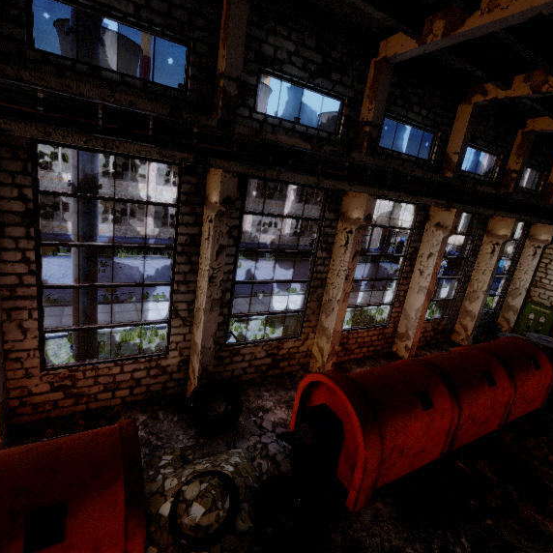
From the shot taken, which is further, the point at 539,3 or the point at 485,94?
the point at 485,94

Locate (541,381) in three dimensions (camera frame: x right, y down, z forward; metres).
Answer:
(8.94, 3.52, 10.78)

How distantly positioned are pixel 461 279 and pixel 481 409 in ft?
25.4

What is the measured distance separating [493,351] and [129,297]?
1562 centimetres

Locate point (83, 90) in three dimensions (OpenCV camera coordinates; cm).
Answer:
(-331, -319, 511)

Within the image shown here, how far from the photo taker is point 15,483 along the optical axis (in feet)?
13.1

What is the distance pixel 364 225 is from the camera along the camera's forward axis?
9379 mm

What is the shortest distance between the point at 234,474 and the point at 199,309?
3779 millimetres

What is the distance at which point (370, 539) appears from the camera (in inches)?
246

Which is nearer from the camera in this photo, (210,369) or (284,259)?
(210,369)

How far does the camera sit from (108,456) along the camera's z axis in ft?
14.9

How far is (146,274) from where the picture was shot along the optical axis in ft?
66.0

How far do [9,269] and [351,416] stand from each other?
7.64m

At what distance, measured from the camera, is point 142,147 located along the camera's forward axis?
19.1ft

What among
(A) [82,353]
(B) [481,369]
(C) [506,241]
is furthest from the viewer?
(C) [506,241]

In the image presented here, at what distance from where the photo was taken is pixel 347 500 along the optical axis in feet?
21.9

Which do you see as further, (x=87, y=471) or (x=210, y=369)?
(x=210, y=369)

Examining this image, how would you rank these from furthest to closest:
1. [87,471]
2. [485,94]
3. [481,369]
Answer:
[485,94] > [481,369] > [87,471]

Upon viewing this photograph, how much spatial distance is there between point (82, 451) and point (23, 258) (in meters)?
4.14

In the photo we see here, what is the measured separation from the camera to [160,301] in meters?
16.3

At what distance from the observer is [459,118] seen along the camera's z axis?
438 inches

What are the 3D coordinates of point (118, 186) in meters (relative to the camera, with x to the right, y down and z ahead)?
(-12.26, -7.03, 23.44)

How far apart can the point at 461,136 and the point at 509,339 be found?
7.67 meters
